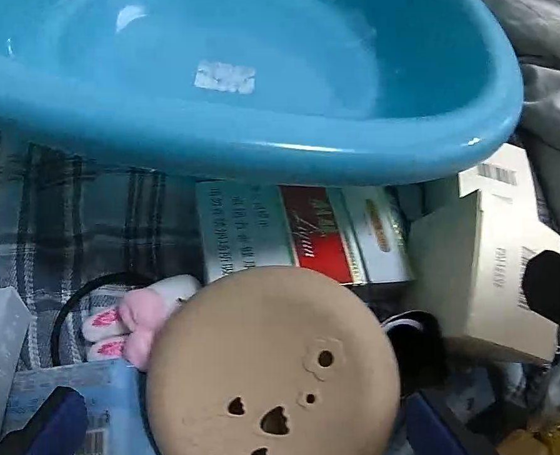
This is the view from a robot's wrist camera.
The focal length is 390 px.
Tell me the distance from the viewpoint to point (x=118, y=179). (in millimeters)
165 mm
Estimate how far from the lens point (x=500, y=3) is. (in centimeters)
20.9 cm
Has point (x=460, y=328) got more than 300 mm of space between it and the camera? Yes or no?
no
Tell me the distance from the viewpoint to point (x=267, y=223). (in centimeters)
15.6 cm
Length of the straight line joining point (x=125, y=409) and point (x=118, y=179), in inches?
4.1 in
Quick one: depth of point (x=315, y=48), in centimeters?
27.0 cm
